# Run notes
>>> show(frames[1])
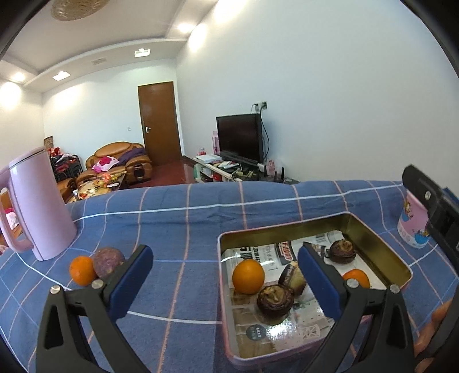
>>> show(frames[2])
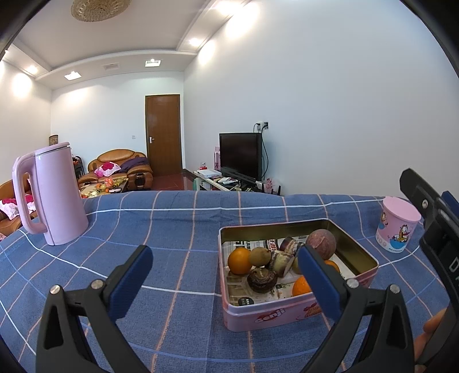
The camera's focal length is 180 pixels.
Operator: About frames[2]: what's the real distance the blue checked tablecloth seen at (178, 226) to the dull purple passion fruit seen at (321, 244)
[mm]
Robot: 252
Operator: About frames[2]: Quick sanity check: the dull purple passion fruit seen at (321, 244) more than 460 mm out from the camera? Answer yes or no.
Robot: No.
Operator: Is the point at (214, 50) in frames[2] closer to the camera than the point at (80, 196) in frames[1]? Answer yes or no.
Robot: No.
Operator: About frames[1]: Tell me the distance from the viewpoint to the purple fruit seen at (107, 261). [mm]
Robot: 177
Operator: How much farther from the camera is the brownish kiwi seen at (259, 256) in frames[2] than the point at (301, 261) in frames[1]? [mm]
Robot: 111
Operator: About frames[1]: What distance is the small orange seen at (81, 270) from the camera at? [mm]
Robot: 164
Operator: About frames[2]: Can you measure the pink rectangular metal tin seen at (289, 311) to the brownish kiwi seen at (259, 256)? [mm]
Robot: 86
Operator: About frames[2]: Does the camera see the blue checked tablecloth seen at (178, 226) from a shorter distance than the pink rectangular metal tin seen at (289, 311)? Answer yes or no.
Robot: No.
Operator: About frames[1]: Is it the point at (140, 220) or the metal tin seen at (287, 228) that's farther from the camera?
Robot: point at (140, 220)
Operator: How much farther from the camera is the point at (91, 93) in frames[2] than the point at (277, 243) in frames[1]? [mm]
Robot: 2543
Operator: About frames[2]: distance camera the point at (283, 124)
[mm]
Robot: 1387
